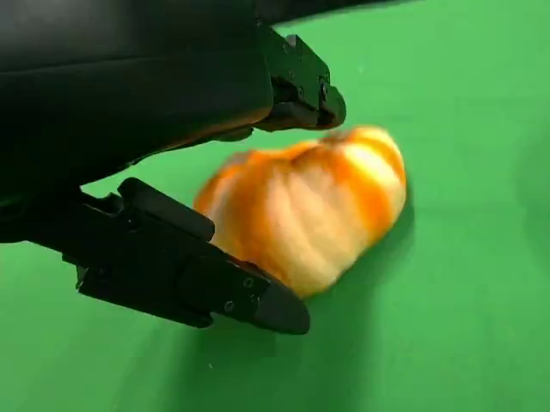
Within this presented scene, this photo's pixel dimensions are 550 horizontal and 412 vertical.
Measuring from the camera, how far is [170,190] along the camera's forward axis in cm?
25.4

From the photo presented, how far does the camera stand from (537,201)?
15.0 cm

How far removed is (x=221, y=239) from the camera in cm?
13.9

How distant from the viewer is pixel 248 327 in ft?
0.485

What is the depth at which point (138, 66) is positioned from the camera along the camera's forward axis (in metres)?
0.063

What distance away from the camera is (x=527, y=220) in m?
0.145

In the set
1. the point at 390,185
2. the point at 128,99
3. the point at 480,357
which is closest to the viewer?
the point at 128,99

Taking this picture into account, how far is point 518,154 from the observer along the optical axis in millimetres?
174

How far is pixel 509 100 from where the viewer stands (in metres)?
0.208

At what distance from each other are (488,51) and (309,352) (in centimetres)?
26.0

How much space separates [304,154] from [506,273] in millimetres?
93

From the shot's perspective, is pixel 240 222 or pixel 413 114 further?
pixel 413 114

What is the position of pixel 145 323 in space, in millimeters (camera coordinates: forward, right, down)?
(167, -67, 58)

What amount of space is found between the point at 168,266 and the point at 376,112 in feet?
0.664

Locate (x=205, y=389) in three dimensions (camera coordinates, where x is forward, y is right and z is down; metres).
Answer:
(0.134, -0.029, 0.073)

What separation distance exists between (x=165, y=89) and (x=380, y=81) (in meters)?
0.245

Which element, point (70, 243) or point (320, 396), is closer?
point (70, 243)
